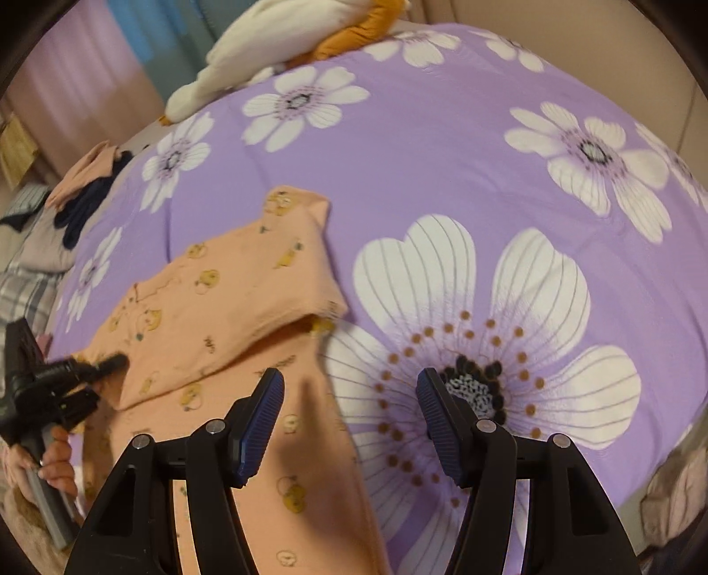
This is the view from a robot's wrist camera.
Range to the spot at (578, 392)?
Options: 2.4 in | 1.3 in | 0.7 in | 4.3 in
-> 4.3 in
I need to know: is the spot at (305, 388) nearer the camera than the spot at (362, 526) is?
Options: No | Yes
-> No
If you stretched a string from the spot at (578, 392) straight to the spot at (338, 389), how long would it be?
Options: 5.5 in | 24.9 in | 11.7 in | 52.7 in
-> 5.5 in
